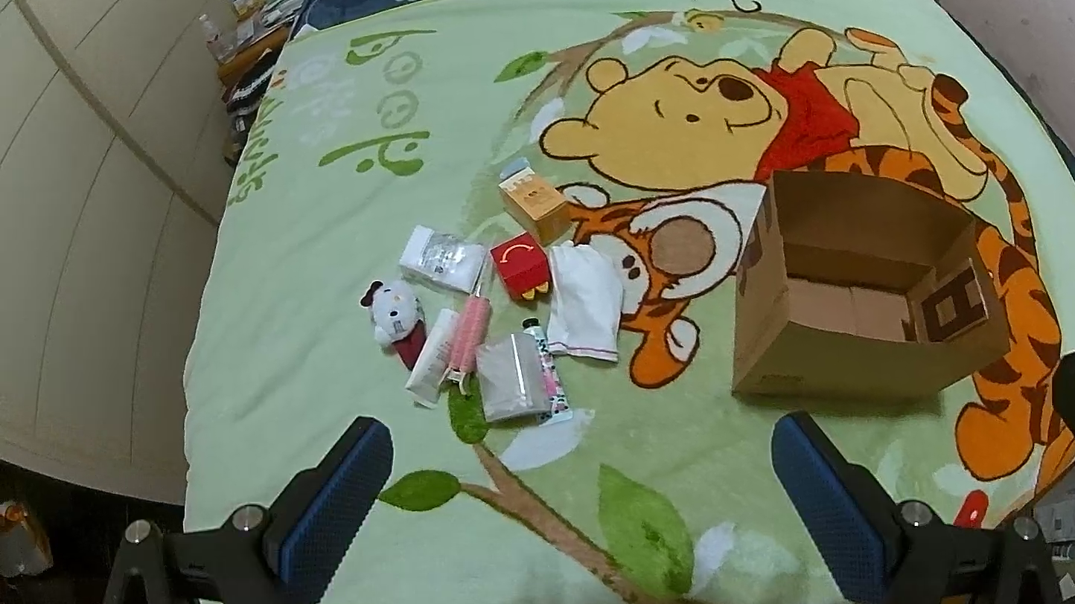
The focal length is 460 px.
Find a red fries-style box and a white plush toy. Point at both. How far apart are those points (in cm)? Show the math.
Red fries-style box: pixel (522, 268), depth ~ 47.6 cm
White plush toy: pixel (395, 309), depth ~ 46.7 cm
Difference across the image ~ 14.6 cm
Depth difference = 47.6 - 46.7 = 0.9 cm
Total distance = sqrt(difference across the image**2 + depth difference**2) = sqrt(14.6**2 + 0.9**2) = 14.6 cm
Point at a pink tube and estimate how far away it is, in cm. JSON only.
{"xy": [470, 331], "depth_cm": 47.4}
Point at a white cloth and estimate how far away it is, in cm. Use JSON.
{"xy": [585, 301], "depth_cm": 46.1}
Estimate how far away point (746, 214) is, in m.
0.518
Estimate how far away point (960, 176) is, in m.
0.529
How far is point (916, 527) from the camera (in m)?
0.060
